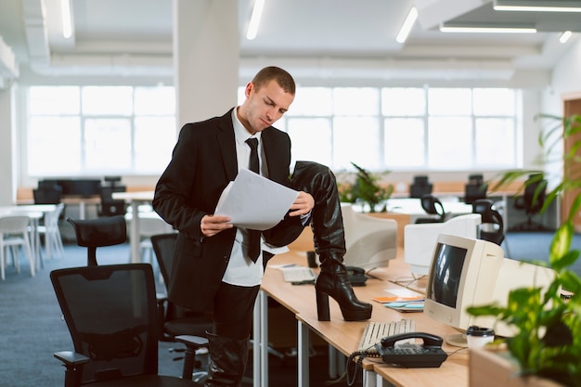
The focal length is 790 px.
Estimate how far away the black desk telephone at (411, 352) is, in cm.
245.7
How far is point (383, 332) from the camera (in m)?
2.893
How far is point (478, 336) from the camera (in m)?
2.514
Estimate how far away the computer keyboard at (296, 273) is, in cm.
465.6
